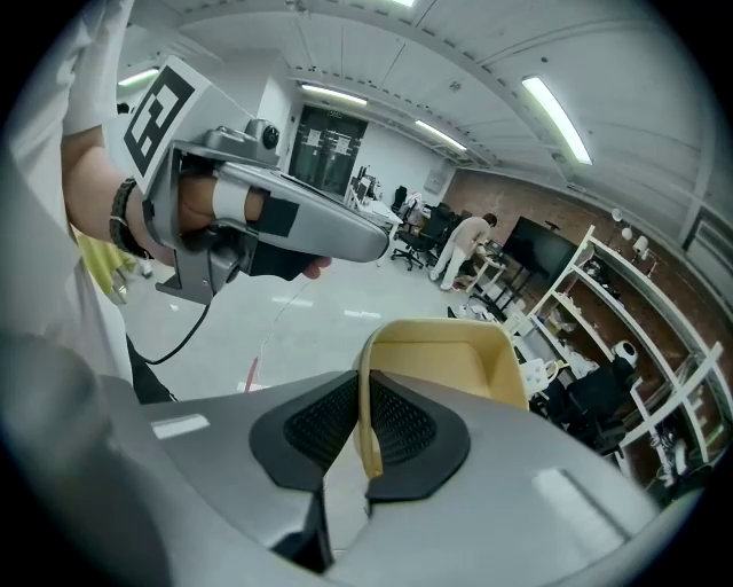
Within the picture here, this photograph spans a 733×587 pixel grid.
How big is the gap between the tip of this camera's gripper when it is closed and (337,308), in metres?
1.510

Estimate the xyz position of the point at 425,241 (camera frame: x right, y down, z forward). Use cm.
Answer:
(94.2, -76.8, 265.2)

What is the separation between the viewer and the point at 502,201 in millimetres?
2941

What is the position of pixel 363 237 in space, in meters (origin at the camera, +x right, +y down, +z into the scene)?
(-0.002, -0.031, 0.101)

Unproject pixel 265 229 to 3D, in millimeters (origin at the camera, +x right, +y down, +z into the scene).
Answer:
(-62, -36, 94)

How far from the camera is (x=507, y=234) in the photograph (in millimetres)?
2780

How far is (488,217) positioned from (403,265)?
1553 mm

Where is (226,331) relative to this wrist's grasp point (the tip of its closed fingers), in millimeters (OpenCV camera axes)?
(-993, 252, 906)

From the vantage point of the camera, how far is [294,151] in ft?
12.936

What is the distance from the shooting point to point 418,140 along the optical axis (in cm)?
372.8

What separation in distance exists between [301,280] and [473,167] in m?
5.115

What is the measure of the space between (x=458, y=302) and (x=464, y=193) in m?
3.458

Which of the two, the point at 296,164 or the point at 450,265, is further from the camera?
the point at 296,164

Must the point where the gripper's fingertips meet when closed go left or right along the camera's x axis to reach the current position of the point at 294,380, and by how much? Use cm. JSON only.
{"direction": "left", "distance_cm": 43.7}

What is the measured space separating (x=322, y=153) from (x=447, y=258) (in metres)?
4.511

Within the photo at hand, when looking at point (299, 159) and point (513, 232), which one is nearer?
point (513, 232)

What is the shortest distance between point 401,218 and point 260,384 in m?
3.954

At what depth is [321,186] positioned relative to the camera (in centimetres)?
461.9

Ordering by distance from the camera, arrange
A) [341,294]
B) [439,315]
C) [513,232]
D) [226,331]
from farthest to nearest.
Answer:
[513,232] → [439,315] → [341,294] → [226,331]

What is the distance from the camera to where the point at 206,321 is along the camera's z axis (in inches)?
39.44

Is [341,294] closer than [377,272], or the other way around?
[341,294]

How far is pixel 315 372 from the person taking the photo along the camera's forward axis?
103.9 cm

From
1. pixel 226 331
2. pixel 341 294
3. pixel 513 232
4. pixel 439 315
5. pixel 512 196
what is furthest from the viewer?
pixel 512 196

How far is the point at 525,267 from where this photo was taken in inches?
83.43

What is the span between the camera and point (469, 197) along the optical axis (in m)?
3.884

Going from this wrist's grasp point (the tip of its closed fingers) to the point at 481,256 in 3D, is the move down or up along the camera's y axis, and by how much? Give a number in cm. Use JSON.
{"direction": "up", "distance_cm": 62.2}

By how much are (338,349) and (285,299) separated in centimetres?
64.7
